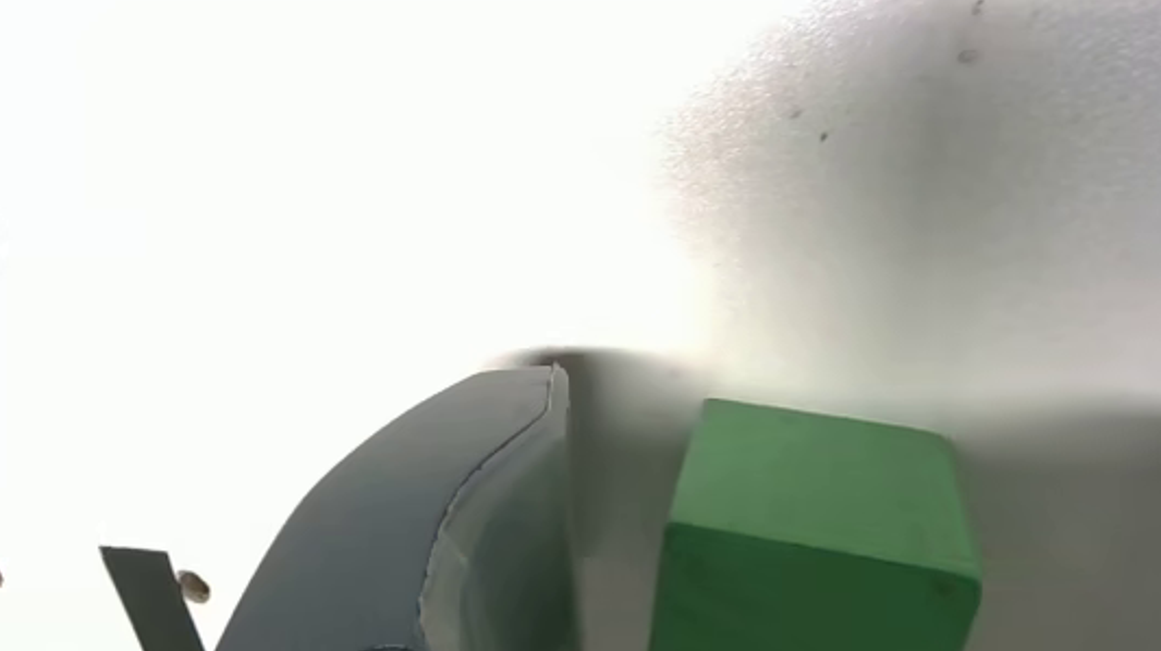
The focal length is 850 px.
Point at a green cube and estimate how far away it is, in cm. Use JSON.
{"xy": [809, 580], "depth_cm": 10.8}
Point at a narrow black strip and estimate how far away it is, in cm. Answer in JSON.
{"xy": [153, 619], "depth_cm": 20.9}
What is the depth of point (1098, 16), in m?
0.105
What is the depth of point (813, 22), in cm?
11.4
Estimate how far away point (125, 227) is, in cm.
15.8
